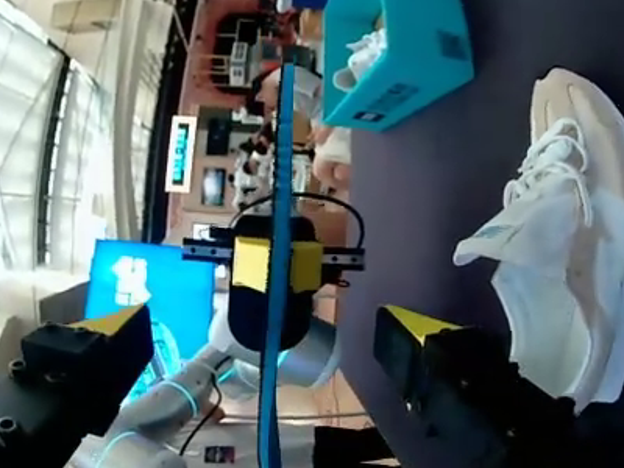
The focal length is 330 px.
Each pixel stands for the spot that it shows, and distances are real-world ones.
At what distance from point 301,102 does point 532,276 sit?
1908mm

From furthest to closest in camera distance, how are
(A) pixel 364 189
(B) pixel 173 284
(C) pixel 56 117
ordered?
(C) pixel 56 117 → (B) pixel 173 284 → (A) pixel 364 189

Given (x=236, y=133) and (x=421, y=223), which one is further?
(x=236, y=133)

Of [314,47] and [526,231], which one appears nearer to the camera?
[526,231]

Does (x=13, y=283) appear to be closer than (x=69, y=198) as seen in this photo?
Yes

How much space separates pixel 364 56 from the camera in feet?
1.702

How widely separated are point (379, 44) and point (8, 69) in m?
6.114

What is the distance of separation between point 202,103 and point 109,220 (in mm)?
3393

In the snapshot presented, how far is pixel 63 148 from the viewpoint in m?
4.832

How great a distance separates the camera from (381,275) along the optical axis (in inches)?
27.74

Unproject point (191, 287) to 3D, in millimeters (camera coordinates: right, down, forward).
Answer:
(-564, 267, 1476)

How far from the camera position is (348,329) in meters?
0.887

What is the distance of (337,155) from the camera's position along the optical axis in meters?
2.006

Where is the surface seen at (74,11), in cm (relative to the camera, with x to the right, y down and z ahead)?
(-459.4, -429.7, 406.5)

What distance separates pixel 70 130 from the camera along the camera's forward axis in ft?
15.930

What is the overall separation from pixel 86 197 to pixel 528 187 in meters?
6.807

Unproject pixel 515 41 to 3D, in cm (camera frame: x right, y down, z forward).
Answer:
(25.4, -21.2, 28.6)

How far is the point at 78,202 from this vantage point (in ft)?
17.103

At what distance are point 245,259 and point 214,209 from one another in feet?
23.460

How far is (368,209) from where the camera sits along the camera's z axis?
2.644 feet

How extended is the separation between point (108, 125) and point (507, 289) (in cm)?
668.8

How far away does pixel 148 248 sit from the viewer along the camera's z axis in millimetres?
1463

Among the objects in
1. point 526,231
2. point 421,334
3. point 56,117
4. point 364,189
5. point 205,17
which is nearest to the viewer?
point 421,334
